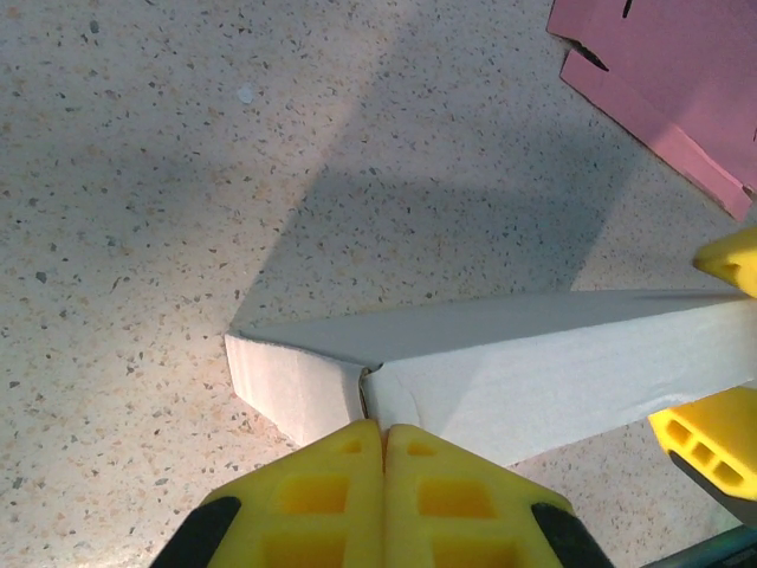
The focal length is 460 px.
Q: The pink sheet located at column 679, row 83, left or right of the fingertips, and how much?
A) 24.1 cm left
B) 24.1 cm right
A: B
Q: What is the depth gap between the gripper fingertips and the pink sheet, along the approach direction only?
A) 34.7 cm
B) 23.3 cm
C) 51.5 cm
A: A
